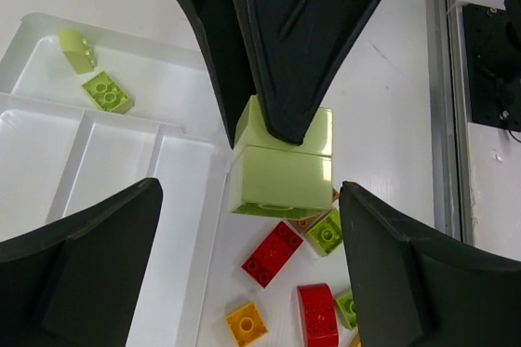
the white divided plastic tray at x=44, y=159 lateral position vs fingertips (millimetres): 229 left
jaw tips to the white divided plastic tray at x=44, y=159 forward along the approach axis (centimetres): 15.6
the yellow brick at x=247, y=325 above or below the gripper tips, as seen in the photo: below
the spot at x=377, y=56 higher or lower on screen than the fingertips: higher
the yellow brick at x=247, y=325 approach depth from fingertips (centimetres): 0.9
